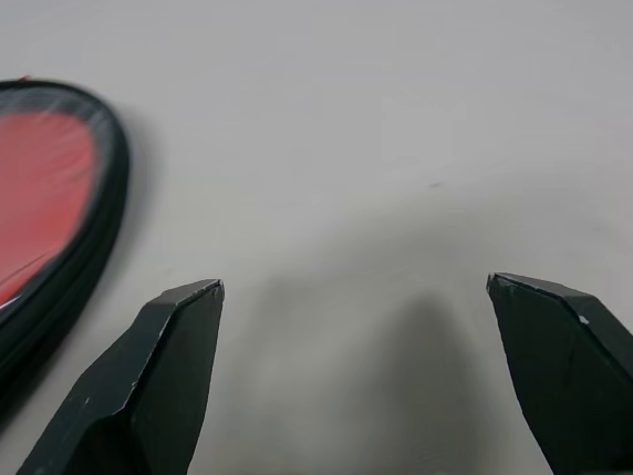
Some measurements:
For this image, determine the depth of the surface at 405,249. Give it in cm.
12.8cm.
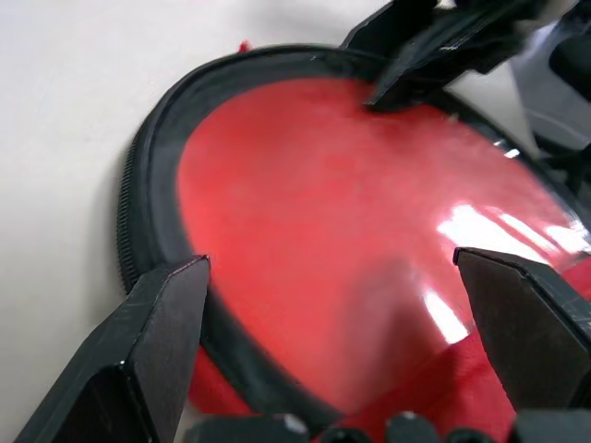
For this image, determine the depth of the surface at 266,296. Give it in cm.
10.7cm.
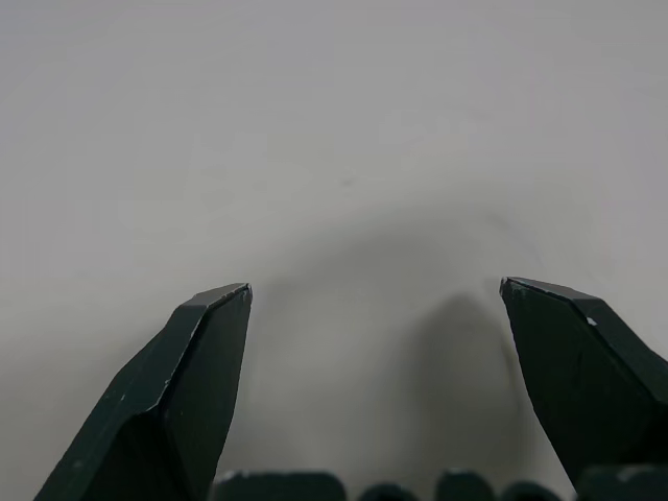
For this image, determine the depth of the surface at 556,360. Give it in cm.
7.8cm.
